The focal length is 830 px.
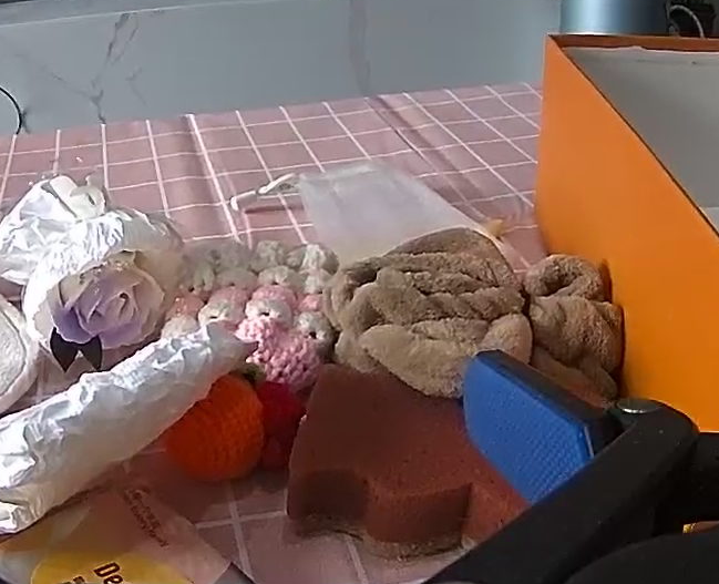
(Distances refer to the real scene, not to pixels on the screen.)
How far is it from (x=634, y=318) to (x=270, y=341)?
152 millimetres

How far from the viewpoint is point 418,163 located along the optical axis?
0.588m

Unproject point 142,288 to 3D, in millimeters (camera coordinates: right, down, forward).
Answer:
(-101, -1, 379)

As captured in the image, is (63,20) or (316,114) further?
(63,20)

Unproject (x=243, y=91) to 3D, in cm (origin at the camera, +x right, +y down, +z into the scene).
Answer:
(-23.4, -40.7, 163.7)

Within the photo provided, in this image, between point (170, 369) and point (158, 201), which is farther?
point (158, 201)

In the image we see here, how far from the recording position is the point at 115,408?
0.246m

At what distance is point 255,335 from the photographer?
35.2cm

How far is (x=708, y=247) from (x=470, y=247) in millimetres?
165

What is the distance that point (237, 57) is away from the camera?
159.8 cm

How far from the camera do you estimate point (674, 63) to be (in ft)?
1.521

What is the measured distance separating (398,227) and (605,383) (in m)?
0.171

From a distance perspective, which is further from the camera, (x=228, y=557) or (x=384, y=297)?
(x=384, y=297)

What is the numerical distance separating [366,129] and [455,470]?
411 millimetres

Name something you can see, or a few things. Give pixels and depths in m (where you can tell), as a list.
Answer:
- clear packet (369, 200)
- pink crochet toy (277, 337)
- orange crochet ball (219, 423): 0.301 m
- empty orange box (657, 268): 0.296 m
- crumpled white bag (92, 423): 0.240 m
- yellow-labelled wrapper (114, 556): 0.266 m

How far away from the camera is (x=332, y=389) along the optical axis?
31.9 cm

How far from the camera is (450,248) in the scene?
40.6 cm

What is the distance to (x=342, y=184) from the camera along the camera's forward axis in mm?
503
